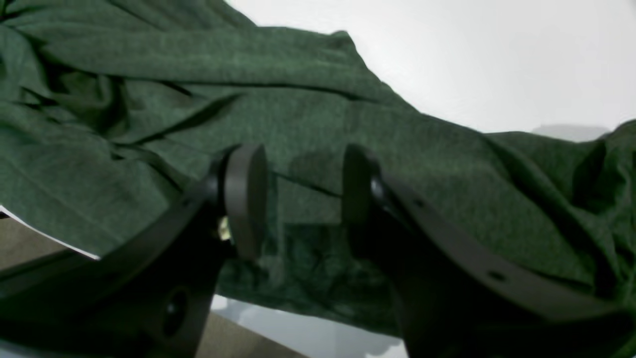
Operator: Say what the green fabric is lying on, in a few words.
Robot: a white surface
Operator: Please compute the straight-line distance between the point @ (348, 99) and the spot at pixel (65, 123). Measure in cm. Round it.
Robot: The distance of the point @ (348, 99) from the spot at pixel (65, 123) is about 18cm.
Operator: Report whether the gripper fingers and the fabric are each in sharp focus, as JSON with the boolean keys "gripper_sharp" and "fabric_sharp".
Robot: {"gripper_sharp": false, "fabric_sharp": true}
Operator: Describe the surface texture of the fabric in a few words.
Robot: wrinkled and folded
